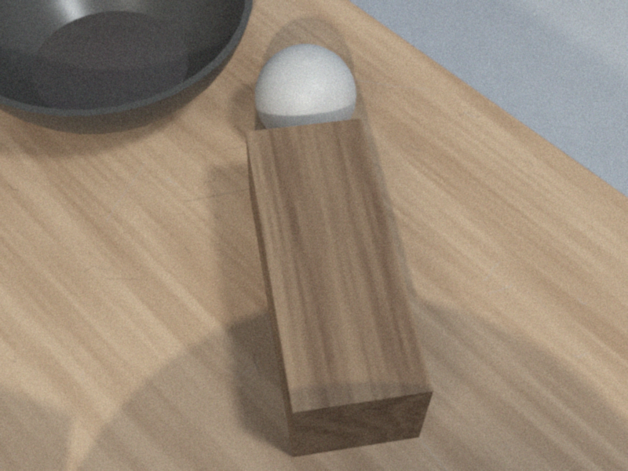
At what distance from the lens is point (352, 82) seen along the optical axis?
0.348 metres

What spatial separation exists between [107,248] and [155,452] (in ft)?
0.271

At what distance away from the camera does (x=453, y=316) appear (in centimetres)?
32.4

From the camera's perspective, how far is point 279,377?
0.309 metres

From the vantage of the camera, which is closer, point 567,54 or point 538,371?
point 538,371

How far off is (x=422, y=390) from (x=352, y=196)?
2.89 inches

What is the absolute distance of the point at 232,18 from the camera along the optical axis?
0.368m

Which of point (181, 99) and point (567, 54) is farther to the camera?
point (567, 54)

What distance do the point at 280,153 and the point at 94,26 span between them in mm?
132

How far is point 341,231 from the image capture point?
29.9 centimetres

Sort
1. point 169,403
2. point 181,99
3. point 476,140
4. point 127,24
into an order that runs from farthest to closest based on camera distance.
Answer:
point 127,24 > point 476,140 > point 181,99 > point 169,403

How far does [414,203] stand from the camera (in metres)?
0.351

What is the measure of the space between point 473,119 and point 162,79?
0.431ft

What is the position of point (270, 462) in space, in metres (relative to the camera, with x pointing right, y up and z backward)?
(-0.014, -0.073, -0.292)

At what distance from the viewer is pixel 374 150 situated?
36.6 centimetres

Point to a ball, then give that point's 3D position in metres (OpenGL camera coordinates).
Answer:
(304, 88), at (-0.003, 0.055, -0.335)

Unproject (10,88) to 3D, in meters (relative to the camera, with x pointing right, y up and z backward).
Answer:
(-0.122, 0.059, -0.363)

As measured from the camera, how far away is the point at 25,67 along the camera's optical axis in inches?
14.91
